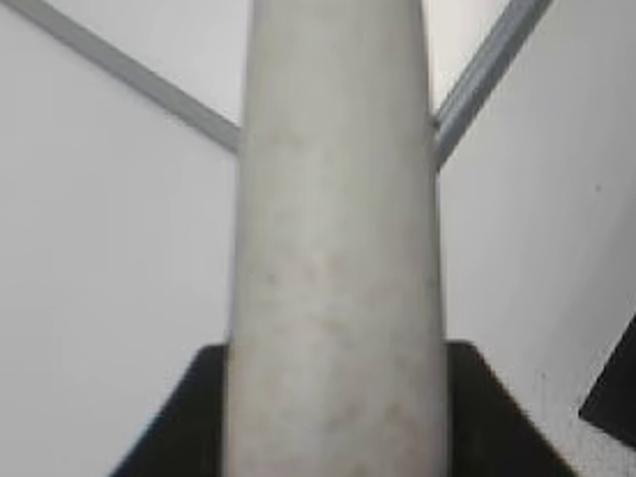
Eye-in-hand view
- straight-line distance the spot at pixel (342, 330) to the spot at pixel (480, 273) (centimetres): 28.8
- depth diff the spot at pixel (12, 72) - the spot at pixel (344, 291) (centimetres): 32.5
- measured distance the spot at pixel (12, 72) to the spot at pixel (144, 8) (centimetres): 5.6
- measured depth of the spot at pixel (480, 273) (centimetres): 37.4
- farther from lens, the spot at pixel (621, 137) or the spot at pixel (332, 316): spot at pixel (621, 137)
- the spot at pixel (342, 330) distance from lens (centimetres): 9.1
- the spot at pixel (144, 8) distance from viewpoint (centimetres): 40.3
